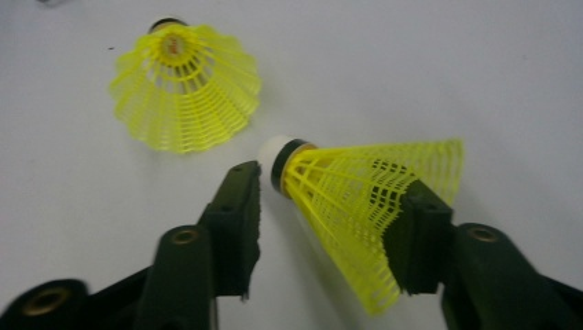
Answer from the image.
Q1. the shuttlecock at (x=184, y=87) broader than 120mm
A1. no

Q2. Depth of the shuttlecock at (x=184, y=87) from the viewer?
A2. Roughly 0.171m from the viewpoint.

